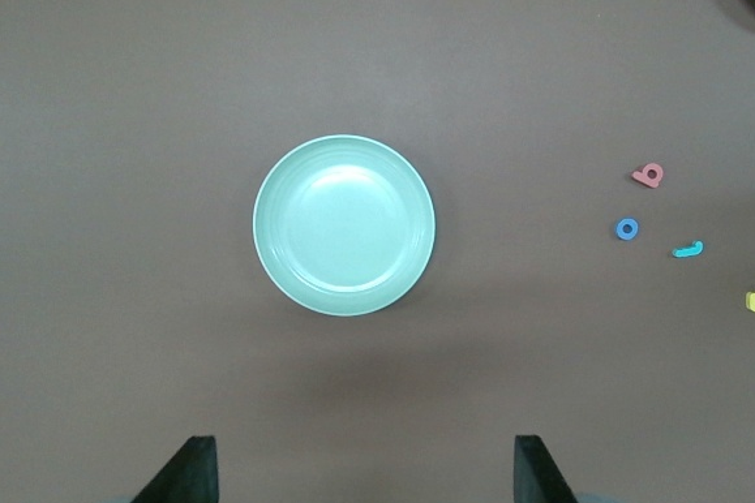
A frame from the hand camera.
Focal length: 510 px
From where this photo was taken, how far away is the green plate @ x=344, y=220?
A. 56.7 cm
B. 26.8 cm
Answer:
A
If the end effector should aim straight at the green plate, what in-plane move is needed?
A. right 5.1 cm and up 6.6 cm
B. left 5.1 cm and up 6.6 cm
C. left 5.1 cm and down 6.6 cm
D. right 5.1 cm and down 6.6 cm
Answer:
B
